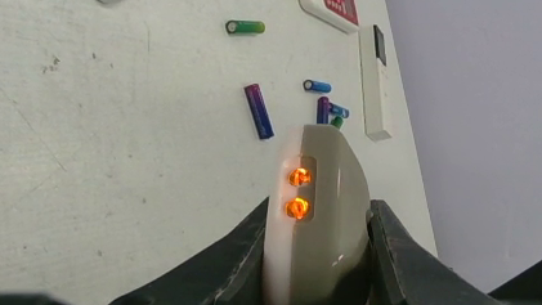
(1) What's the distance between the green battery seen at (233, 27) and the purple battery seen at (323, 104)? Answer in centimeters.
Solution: 14.3
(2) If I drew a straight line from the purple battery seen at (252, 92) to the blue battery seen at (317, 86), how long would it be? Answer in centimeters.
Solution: 11.7
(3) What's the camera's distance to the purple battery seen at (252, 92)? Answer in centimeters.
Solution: 38.3
